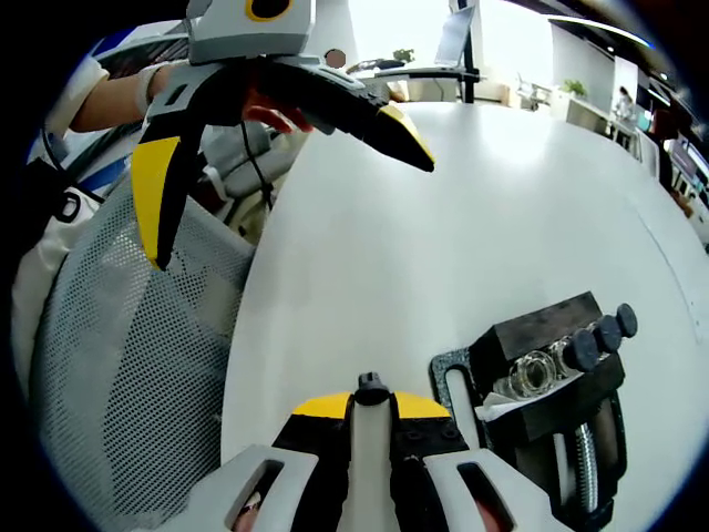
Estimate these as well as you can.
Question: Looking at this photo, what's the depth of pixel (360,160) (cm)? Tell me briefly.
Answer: In this image, the depth of pixel (360,160) is roughly 29.3 cm.

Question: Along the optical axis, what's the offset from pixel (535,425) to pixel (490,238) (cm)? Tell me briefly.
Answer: In this image, pixel (490,238) is behind pixel (535,425) by roughly 11.4 cm.

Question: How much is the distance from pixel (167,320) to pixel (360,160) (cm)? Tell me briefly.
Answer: The 3D distance between pixel (167,320) and pixel (360,160) comes to 29.6 cm.

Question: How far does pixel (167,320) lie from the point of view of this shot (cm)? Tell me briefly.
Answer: From the viewpoint of this photo, pixel (167,320) is 14.7 cm away.

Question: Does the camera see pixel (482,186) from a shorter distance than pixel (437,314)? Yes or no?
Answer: no

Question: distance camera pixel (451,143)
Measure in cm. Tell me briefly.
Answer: Pixel (451,143) appears at a camera distance of 29.9 cm.

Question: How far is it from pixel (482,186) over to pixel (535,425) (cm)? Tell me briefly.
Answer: From pixel (482,186) to pixel (535,425) it is 23.9 cm.

